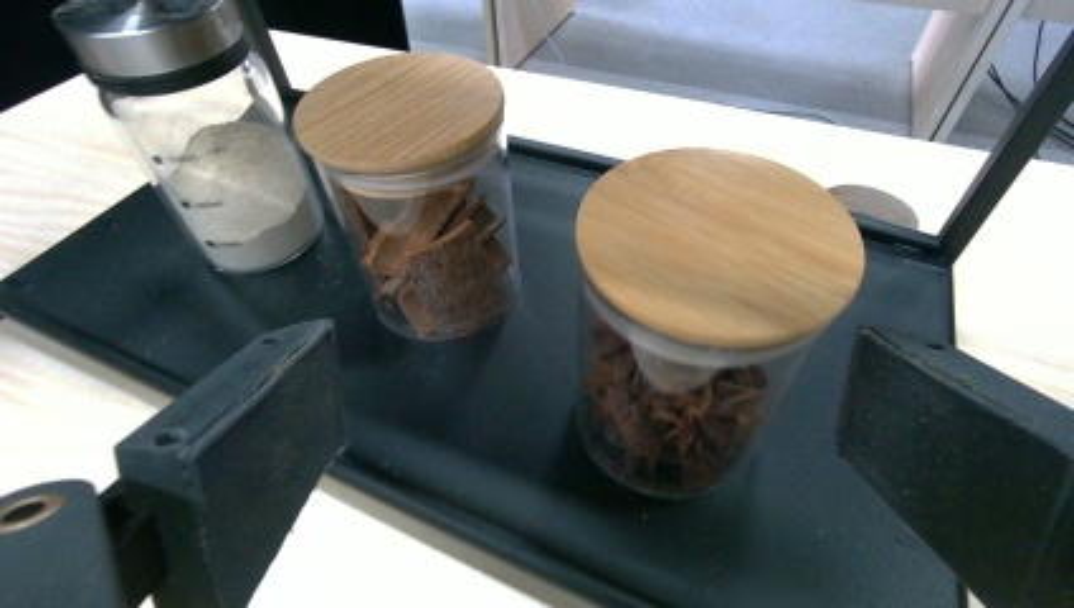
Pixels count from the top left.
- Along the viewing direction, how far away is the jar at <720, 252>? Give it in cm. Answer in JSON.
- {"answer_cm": 13.0}
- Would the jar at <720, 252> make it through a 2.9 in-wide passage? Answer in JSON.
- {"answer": true}
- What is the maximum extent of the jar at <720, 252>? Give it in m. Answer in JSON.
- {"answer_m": 0.099}
